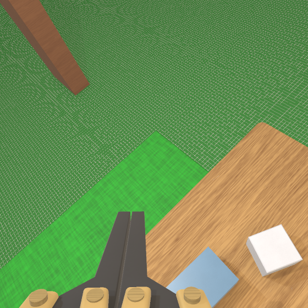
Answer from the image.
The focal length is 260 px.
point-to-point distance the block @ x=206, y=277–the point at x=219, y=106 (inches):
48
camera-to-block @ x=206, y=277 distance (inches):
13
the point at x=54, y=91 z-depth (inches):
73
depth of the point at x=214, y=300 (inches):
13
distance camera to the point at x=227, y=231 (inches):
17
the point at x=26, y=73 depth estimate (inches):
80
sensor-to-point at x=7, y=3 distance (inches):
51
